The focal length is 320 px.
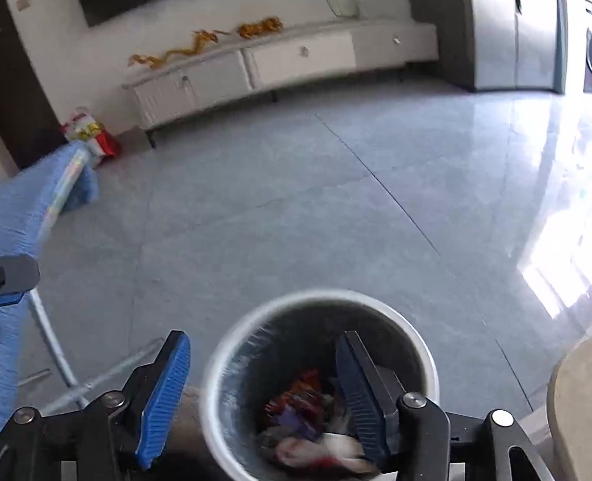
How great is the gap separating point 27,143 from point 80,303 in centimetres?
231.9

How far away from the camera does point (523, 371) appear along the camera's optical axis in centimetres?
46.0

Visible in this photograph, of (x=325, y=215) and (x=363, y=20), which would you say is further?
(x=363, y=20)

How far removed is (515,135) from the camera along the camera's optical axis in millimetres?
1091

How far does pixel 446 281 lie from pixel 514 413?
33.0 cm

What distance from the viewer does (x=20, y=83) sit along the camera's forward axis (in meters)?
1.613

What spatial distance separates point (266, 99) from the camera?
170.4 centimetres

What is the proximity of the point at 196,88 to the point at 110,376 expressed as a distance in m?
1.432

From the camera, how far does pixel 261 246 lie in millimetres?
831

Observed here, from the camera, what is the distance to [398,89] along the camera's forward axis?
61.83 inches

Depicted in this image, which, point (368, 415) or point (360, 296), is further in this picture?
point (360, 296)

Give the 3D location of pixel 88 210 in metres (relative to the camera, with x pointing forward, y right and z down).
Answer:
(1.211, -0.932, -0.150)

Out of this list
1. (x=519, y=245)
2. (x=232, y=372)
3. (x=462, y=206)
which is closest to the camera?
(x=232, y=372)

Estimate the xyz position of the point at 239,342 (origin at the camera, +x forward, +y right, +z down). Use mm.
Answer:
(341, -63, 115)

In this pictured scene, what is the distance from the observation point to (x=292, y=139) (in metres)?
1.271

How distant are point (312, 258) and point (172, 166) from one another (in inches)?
34.79

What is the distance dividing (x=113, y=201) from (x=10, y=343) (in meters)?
1.243

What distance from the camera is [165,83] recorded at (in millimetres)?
1361

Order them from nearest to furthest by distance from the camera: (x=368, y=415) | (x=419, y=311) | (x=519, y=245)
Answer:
(x=368, y=415) < (x=419, y=311) < (x=519, y=245)

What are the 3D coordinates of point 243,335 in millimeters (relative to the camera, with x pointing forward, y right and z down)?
(346, -59, 108)

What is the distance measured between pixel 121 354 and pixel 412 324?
0.656 m

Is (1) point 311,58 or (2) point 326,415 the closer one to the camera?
(2) point 326,415

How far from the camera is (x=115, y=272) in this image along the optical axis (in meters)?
0.862
